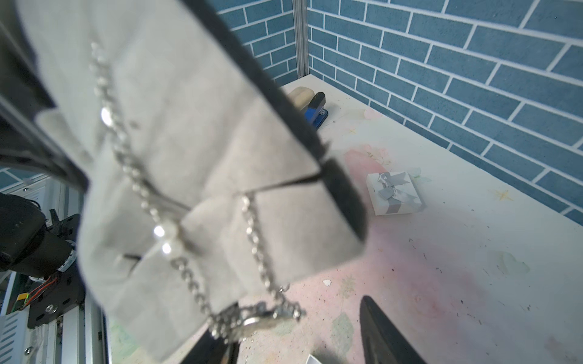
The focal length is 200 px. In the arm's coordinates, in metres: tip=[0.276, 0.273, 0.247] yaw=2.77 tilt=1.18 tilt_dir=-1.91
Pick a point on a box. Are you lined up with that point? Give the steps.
Box: pixel (395, 199)
Where the gripper would land if it went straight down: (306, 353)
Offset right in the picture ≈ 0.166 m
Offset up in the picture ≈ 0.207 m
Picture right, in the arm's axes = (cos(yaw), sin(yaw)) = (cos(2.77), sin(2.77)) = (-0.932, 0.363)
Picture up, in the arm's axes = (-sin(yaw), cos(yaw)) = (-0.363, -0.932)
Move = offset right · picture right + offset up · picture up = 0.166 · (-0.932, 0.363) + 0.207 · (-0.363, -0.932) = (-0.230, -0.133) m
Goal = tip + move = (0.276, 0.273) + (-0.230, -0.133) = (0.046, 0.140) m
Length of the move = √((-0.230)² + (-0.133)²) = 0.266 m
Lined up (within 0.02 m)? 0.266 ≥ 0.02, so no
